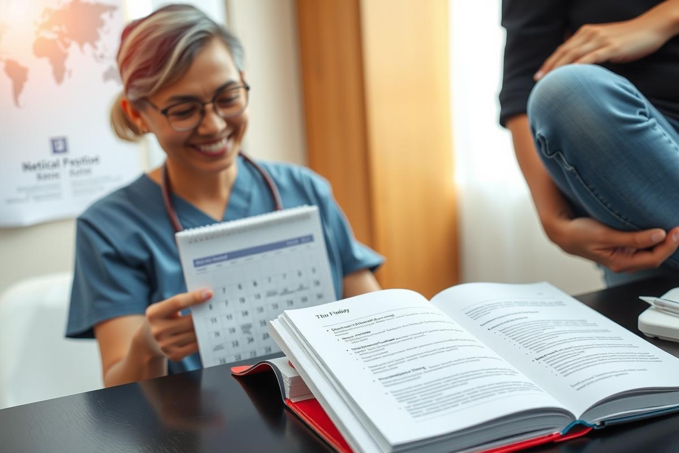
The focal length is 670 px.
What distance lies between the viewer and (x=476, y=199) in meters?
2.12

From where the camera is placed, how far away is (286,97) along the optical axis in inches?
96.0

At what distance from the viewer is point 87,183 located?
1.97 meters

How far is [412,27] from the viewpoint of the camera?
2.14 metres

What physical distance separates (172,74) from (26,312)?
489mm

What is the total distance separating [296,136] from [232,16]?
0.48 metres

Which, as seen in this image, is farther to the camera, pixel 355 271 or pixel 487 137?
pixel 487 137

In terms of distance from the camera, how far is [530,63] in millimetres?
1033

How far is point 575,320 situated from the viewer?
2.14ft

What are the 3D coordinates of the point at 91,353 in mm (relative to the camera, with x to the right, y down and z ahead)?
(-460, 236, 1236)

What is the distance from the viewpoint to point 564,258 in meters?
1.87

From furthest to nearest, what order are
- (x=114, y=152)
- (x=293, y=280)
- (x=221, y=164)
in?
(x=114, y=152)
(x=221, y=164)
(x=293, y=280)

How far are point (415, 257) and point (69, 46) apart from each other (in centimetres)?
124

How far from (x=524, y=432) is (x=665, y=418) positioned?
122 mm

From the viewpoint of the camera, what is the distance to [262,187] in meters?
1.21

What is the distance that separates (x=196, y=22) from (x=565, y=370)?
833mm

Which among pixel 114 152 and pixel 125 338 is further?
pixel 114 152

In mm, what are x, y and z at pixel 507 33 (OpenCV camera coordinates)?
(269, -309, 1065)

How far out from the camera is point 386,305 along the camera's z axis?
1.99 feet

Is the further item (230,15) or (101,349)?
(230,15)

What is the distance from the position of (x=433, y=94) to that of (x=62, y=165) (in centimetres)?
118

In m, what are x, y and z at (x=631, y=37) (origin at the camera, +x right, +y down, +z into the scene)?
(0.39, -0.25, 0.89)

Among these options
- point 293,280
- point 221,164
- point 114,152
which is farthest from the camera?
point 114,152
